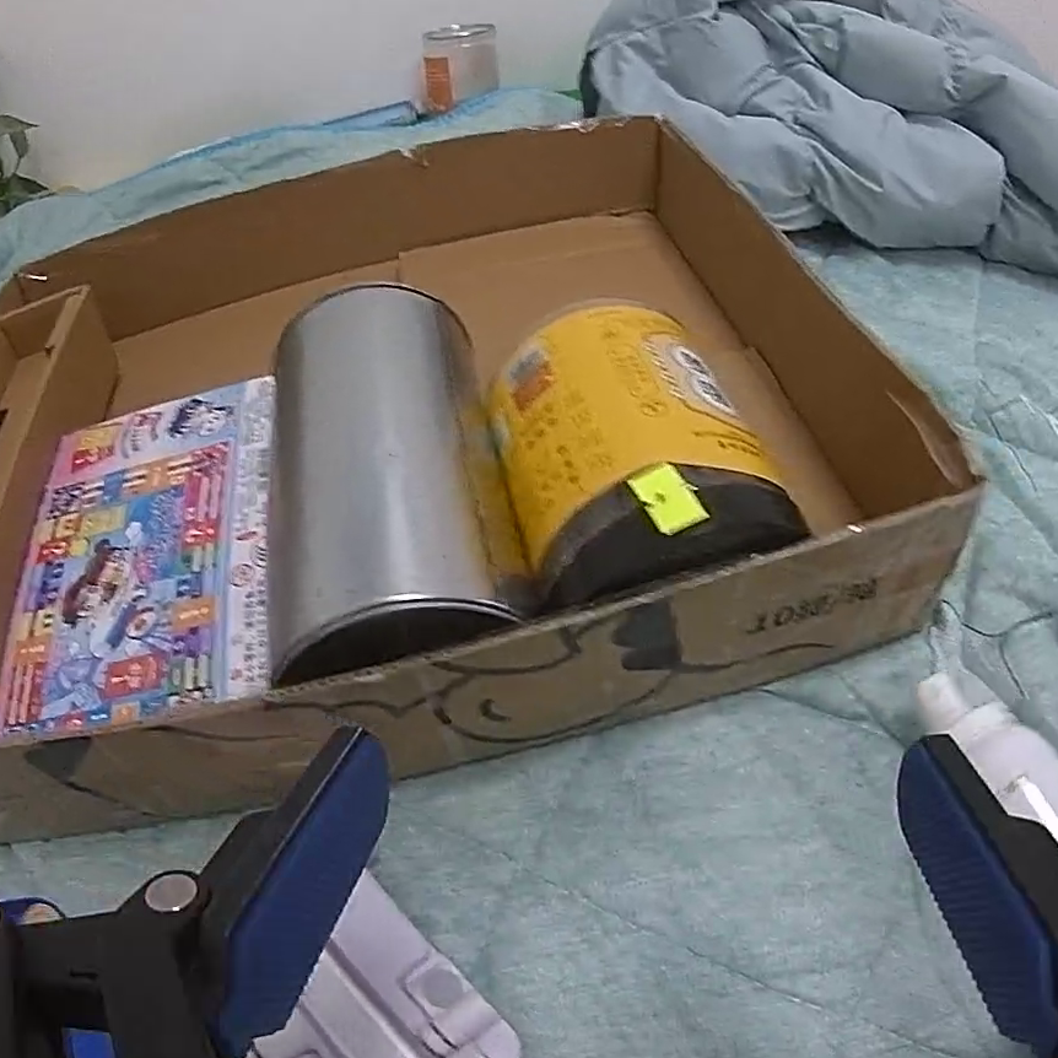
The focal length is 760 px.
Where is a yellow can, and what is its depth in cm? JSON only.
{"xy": [611, 417], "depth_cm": 21.6}
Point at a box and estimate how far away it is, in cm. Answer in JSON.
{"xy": [759, 614], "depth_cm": 21.7}
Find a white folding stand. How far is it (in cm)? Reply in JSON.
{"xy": [390, 1043], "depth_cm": 15.5}
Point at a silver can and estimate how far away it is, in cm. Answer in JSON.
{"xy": [372, 467], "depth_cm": 20.6}
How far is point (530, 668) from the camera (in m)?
0.198
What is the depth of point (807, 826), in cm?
21.8
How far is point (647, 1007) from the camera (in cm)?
18.1
